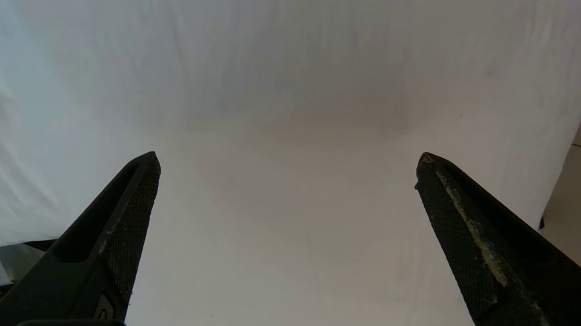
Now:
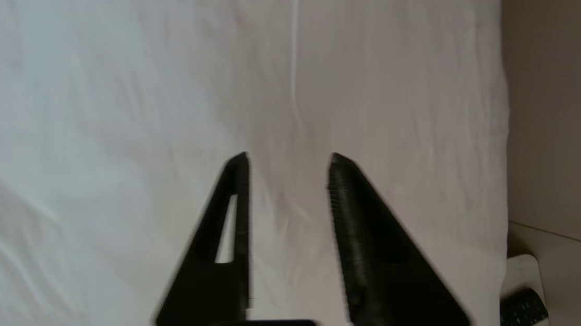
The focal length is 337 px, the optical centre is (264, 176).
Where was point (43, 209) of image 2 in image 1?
[7, 91]
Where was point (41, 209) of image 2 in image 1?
[5, 92]
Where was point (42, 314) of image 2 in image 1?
[23, 208]
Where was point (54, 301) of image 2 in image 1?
[34, 195]
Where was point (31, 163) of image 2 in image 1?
out of view
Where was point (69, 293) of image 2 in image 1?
[50, 187]
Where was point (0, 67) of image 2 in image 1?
out of view
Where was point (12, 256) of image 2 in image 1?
out of view
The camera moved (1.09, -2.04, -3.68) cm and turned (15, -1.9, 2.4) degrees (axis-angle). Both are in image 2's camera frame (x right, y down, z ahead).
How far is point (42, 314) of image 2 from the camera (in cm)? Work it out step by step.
Match in image 1: (23, 208)
Lens distortion: small
Without the rotation = (23, 208) rotated by (-15, 1.9, -2.4) degrees = (28, 310)
Parallax in x = 28 − 42 = -14 px
Pixels from centre = 28 − 264 = -236 px
Depth = (focal length × move right − pixels from centre × move ahead) / parallax = (337 × 1.09 − (-236) × (-3.68)) / (-14) = (367.33 − 868.48) / (-14) = -501.15 / (-14) = 35.8 cm
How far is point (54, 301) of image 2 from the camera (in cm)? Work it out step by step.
Match in image 1: (34, 195)
Lens distortion: small
Without the rotation = (34, 195) rotated by (-15, 1.9, -2.4) degrees = (41, 295)
Parallax in x = 41 − 54 = -13 px
Pixels from centre = 41 − 264 = -223 px
Depth = (focal length × move right − pixels from centre × move ahead) / parallax = (337 × 1.09 − (-223) × (-3.68)) / (-13) = (367.33 − 820.64) / (-13) = -453.31 / (-13) = 34.9 cm
